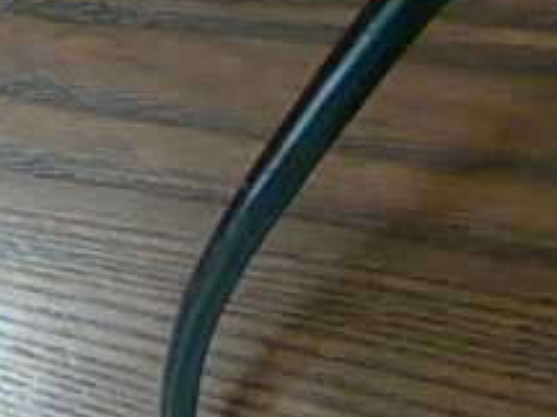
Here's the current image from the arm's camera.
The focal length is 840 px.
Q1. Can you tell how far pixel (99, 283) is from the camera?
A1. 11.7 cm

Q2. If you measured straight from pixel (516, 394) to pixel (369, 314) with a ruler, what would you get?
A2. 1.9 cm

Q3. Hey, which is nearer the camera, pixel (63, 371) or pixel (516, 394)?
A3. pixel (516, 394)

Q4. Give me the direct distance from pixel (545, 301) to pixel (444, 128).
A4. 2.2 cm

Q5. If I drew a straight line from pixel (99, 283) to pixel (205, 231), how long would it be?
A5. 1.9 cm

